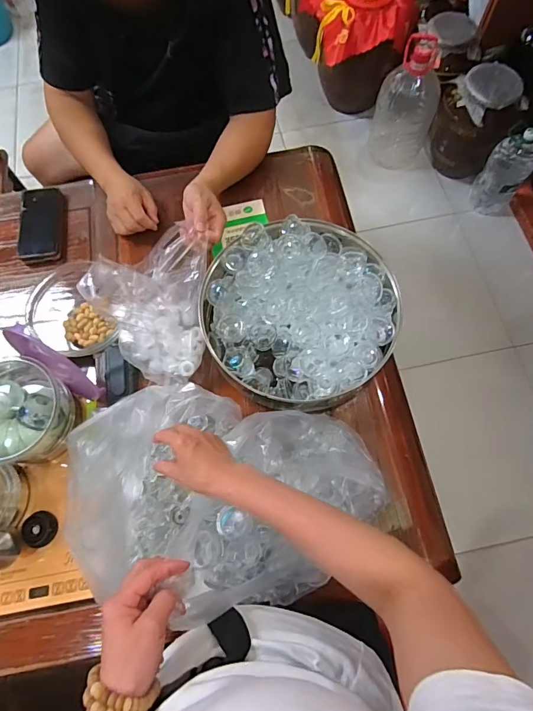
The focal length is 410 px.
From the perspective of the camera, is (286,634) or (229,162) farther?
(229,162)

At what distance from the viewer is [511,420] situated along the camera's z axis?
1375 millimetres

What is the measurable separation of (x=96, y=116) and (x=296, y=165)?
425 mm

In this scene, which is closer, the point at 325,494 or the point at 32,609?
the point at 325,494

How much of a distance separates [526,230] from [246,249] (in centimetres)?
128.4

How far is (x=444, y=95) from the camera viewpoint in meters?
1.443

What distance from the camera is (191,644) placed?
16.75 inches

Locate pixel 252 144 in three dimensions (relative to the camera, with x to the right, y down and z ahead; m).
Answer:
(-0.027, -0.398, 0.779)

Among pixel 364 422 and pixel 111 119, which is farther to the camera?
pixel 111 119

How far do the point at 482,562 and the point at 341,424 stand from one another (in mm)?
951

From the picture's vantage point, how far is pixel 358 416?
2.204 ft

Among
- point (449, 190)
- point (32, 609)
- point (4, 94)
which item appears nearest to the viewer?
point (32, 609)

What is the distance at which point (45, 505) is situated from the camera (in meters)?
0.672

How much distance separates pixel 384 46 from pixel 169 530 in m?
1.658

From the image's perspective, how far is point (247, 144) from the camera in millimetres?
769

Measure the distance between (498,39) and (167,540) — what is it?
75.78 inches

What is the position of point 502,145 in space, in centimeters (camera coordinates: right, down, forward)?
(78.5, -69.6, 137.0)

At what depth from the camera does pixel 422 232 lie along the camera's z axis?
1710 mm

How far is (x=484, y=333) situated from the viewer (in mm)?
1532

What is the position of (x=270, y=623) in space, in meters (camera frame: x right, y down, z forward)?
(0.004, 0.277, 0.427)

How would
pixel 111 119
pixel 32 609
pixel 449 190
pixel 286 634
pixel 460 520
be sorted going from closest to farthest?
pixel 286 634 → pixel 32 609 → pixel 111 119 → pixel 460 520 → pixel 449 190

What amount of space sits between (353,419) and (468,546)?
0.906 metres

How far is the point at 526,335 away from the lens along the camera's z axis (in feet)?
4.614
